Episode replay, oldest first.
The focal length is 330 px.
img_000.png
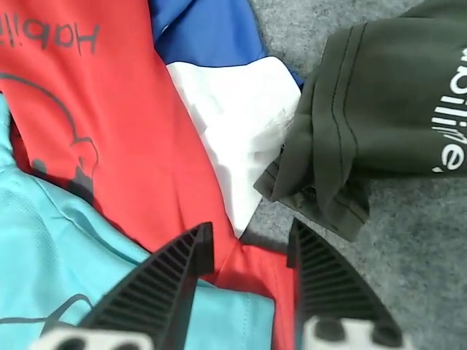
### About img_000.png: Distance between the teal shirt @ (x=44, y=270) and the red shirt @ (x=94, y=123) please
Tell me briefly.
Looks like 8.8 cm.

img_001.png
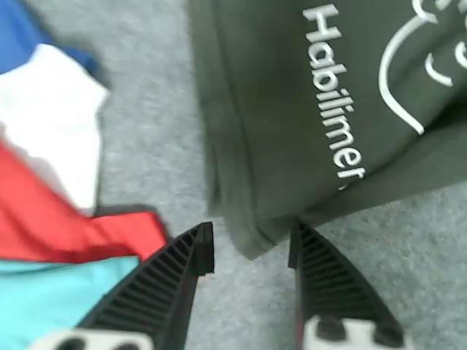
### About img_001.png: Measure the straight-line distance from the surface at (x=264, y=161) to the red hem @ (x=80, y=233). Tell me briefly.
roughly 12.5 cm

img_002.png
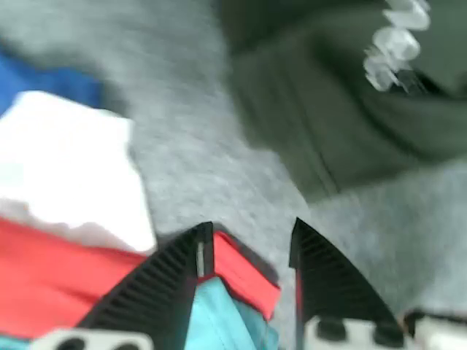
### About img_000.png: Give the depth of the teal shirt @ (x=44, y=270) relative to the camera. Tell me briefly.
18.8 cm or so.

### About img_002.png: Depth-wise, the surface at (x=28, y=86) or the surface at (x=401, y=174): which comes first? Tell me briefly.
The surface at (x=28, y=86), by the look of it.

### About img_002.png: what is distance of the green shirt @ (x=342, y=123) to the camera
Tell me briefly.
The green shirt @ (x=342, y=123) sits about 17.4 cm away.

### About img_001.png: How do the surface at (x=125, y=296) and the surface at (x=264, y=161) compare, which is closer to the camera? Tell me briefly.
The surface at (x=125, y=296) is the nearer one.

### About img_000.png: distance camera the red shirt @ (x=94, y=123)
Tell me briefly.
About 18.0 cm from the camera.

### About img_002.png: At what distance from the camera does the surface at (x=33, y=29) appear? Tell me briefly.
Maybe 15.1 cm.

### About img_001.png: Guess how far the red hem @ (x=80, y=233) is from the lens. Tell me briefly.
The depth is 20.9 cm.

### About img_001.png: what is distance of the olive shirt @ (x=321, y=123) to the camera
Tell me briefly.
The depth is 21.0 cm.

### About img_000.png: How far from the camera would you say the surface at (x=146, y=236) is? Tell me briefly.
Approximately 17.6 cm.

